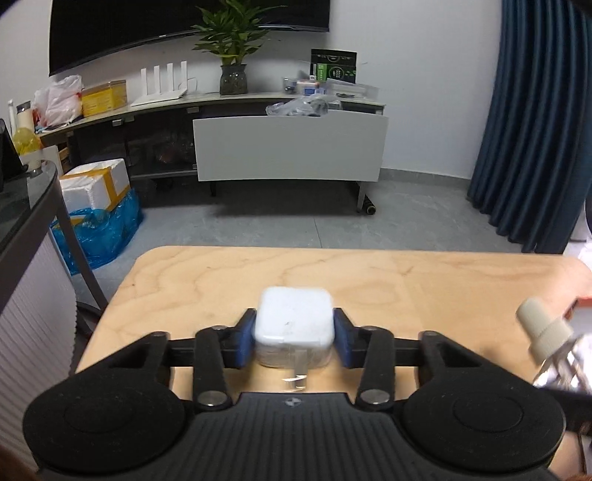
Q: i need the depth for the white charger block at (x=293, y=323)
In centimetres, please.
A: 13.1 centimetres or so.
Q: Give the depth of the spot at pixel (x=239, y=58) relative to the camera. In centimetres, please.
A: That's 79.0 centimetres.
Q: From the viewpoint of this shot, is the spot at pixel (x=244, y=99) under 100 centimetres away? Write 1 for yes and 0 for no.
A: 1
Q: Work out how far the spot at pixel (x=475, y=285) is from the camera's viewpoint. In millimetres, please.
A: Close to 199 millimetres.
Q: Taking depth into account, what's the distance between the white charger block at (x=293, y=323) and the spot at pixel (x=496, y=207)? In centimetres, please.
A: It comes to 135.4 centimetres.
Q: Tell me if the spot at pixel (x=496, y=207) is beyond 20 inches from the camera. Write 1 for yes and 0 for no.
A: 1
